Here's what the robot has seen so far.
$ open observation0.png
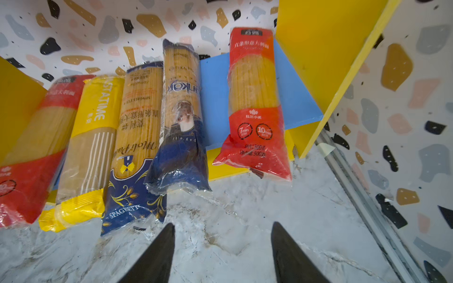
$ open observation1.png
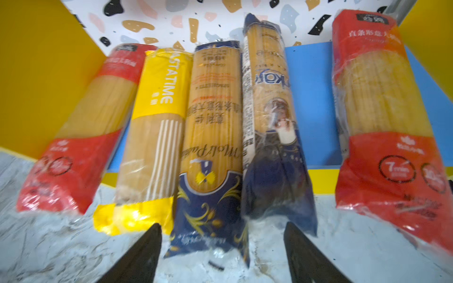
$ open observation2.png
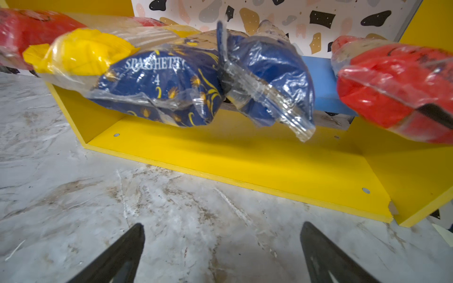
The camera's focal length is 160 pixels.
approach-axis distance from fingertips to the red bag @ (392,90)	0.030 metres
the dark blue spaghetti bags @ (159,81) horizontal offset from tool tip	left 0.035 metres
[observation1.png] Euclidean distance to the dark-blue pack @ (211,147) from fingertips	0.085 metres
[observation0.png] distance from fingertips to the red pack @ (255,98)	0.165 metres
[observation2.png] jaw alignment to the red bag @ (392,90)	right 0.097 metres, then up 0.071 metres
